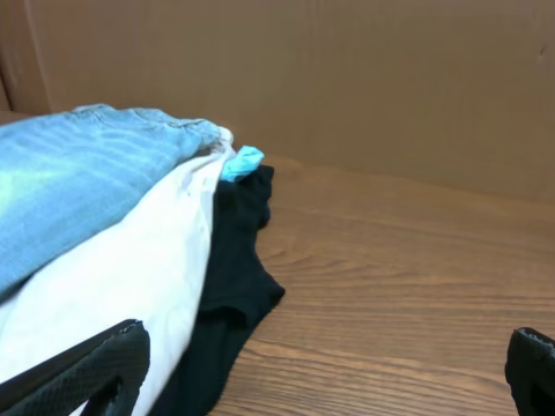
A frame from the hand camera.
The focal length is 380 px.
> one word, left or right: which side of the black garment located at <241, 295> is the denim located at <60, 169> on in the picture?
left
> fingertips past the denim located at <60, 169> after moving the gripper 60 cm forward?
Yes
